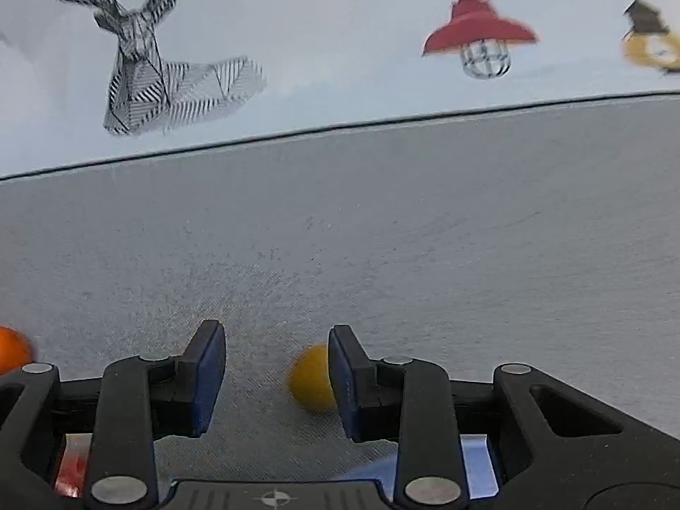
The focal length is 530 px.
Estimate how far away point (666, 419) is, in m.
0.168
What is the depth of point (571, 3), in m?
0.324
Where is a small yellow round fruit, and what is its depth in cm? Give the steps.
Position in the image: (311, 391)
Endpoints: (305, 349), (314, 413)
Size in pixels = sqrt((314 - 305)**2 + (413 - 349)**2) = 65 px
Actual size ~ 2.8 cm
Depth = focal length * actual size / size in pixels = 530 * 2.8 / 65 = 22.8 cm
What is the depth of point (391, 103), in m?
0.329
